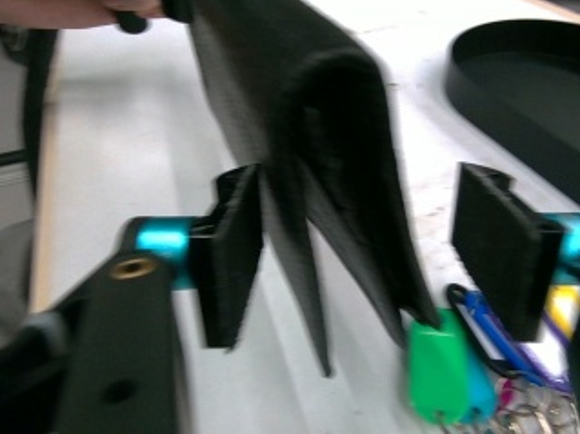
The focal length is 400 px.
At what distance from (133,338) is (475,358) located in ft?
0.45

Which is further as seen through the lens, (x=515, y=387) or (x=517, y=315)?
(x=515, y=387)

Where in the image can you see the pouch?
(324, 135)

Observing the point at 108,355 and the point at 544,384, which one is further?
the point at 544,384

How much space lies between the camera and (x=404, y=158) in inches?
9.94

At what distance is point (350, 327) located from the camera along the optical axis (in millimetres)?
173

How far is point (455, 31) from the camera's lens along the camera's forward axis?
1.277 feet

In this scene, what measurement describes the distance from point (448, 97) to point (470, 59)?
6.8cm

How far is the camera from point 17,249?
33.8 centimetres

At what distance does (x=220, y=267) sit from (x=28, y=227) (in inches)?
13.82

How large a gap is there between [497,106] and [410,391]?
0.625 feet

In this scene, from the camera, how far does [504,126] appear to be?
24.3 cm

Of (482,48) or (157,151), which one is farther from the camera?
(482,48)

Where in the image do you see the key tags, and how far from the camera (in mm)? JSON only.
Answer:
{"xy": [450, 360], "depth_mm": 141}

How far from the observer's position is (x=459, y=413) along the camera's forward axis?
0.445ft

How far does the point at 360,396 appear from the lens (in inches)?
6.01

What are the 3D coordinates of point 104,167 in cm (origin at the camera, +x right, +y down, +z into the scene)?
(-12.0, -3.2, 27.0)

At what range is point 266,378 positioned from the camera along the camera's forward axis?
16.2cm

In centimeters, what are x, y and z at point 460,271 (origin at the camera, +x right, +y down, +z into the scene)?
(8.4, 2.7, 18.8)
